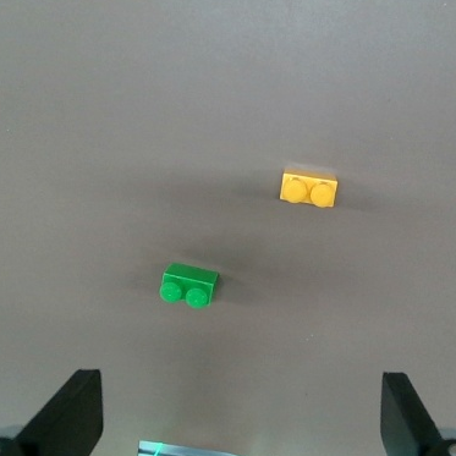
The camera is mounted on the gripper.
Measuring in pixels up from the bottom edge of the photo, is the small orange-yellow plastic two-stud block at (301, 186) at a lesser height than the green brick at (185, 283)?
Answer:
no
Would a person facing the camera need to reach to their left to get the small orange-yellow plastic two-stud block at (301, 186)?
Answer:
yes
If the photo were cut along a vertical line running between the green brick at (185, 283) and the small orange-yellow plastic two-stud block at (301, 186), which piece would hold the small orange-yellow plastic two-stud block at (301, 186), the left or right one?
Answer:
right
